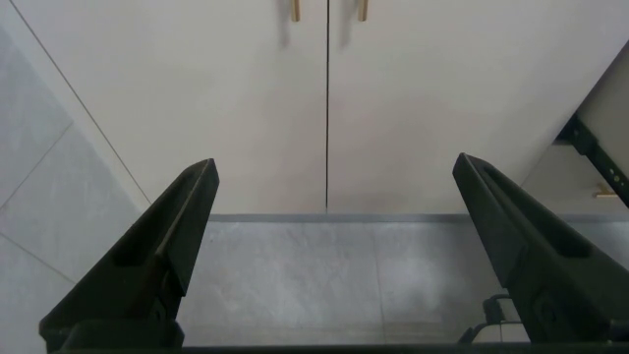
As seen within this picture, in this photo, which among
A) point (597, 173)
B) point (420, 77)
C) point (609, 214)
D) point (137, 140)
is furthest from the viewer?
point (609, 214)

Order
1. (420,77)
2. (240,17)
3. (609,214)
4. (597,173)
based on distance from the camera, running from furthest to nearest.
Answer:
(609,214)
(597,173)
(420,77)
(240,17)

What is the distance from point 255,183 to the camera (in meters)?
0.63

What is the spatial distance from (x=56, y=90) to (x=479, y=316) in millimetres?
857

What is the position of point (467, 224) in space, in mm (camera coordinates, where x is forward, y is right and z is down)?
(824, 393, 113)

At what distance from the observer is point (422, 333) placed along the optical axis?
25.30 inches

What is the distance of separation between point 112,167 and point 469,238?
0.80 meters

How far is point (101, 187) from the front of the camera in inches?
22.67

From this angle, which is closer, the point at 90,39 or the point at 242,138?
the point at 90,39

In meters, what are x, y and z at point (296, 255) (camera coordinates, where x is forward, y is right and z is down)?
(0.756, -0.042, 0.175)

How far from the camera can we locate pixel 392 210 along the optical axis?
714 millimetres

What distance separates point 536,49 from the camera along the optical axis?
43.4 cm

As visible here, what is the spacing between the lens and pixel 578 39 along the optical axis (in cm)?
42.4

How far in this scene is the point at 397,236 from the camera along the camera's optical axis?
794mm

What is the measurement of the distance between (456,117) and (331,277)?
0.42 meters

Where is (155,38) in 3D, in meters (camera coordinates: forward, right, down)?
(0.410, -0.203, -0.181)

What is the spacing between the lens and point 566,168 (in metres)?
0.61

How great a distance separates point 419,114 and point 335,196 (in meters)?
0.24

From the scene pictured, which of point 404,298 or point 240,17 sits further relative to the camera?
point 404,298

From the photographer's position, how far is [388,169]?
0.61m

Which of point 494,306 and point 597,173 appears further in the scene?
point 597,173

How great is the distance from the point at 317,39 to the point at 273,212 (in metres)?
0.40

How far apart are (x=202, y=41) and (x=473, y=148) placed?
1.556ft
